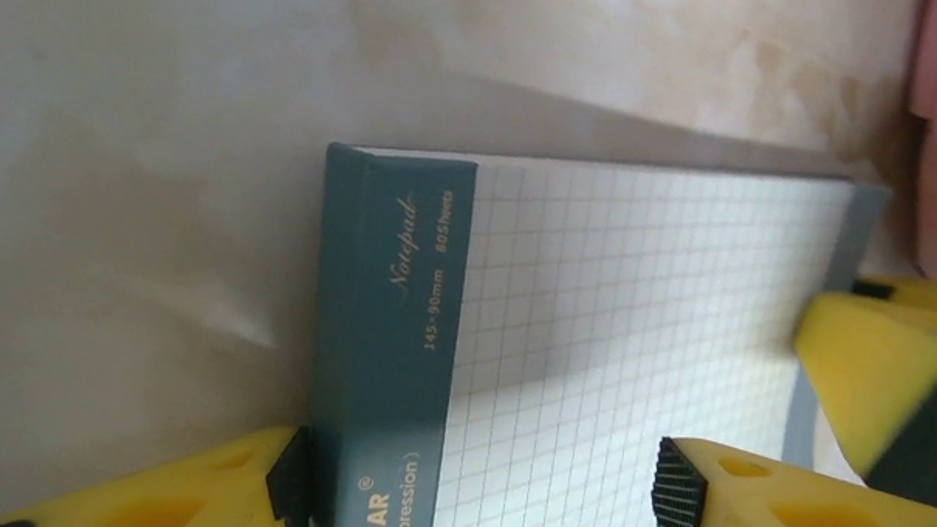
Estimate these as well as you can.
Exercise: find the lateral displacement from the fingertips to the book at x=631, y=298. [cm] right 3
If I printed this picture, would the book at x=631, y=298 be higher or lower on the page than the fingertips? higher
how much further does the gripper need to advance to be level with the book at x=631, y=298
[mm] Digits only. 32
